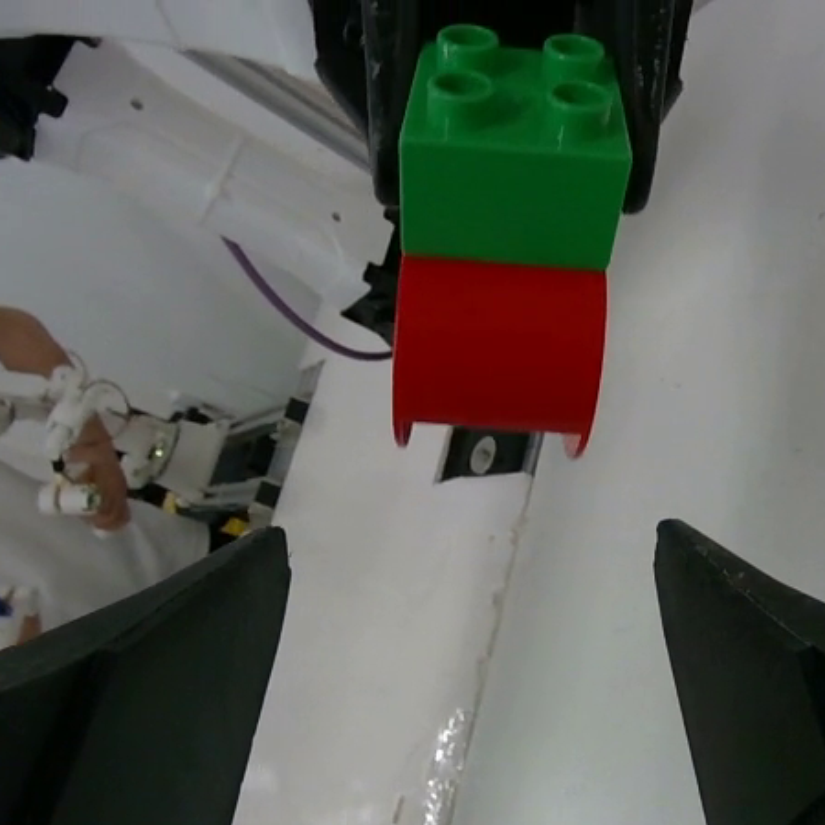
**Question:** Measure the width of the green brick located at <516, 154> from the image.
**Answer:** 3.2 cm

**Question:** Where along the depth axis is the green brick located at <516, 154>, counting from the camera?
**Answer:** 10.0 cm

